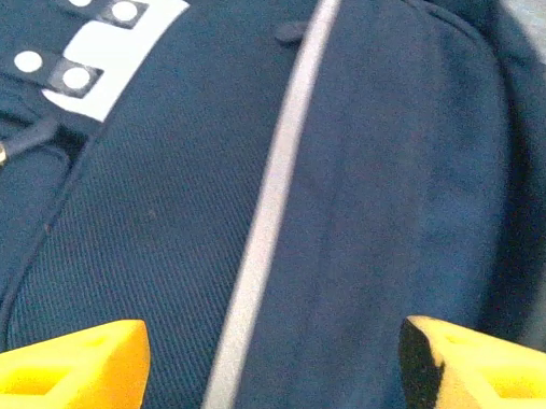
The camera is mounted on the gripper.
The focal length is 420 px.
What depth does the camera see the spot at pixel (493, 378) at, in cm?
7.3
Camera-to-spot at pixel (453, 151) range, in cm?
20.5
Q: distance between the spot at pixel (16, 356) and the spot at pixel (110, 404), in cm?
1.9
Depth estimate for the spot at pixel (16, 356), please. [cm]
7.4
